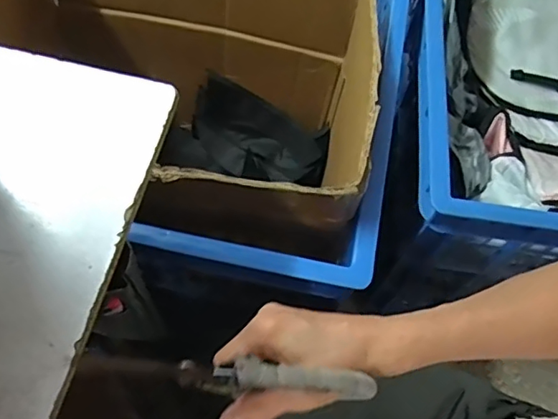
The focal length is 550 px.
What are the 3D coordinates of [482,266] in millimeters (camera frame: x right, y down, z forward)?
(297, 83, 804)

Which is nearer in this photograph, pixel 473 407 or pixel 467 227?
pixel 473 407

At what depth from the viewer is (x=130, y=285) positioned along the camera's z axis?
555 mm

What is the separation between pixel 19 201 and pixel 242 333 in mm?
192

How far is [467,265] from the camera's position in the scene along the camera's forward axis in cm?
81.3

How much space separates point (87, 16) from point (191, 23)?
167mm

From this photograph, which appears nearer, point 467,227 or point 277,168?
point 467,227

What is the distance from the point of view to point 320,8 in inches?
31.88

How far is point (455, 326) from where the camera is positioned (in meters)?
0.355

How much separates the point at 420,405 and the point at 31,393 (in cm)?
33.5

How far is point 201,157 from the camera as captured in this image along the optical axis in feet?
3.389

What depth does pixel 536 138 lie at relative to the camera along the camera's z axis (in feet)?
2.983

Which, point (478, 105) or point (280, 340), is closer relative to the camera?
point (280, 340)

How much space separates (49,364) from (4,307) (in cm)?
5.0

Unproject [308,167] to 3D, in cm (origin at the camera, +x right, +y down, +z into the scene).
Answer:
(5.5, -7.8, 102.2)

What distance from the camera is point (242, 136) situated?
3.388 feet

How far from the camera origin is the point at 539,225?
637 mm

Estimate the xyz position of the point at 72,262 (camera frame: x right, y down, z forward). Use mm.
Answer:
(-143, 36, 378)

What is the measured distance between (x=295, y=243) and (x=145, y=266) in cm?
21.3

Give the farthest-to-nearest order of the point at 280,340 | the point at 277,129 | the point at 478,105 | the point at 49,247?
the point at 277,129 > the point at 478,105 > the point at 49,247 > the point at 280,340

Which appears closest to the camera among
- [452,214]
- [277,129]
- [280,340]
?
[280,340]

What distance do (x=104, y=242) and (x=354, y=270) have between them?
0.298m

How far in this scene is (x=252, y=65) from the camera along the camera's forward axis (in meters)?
0.937
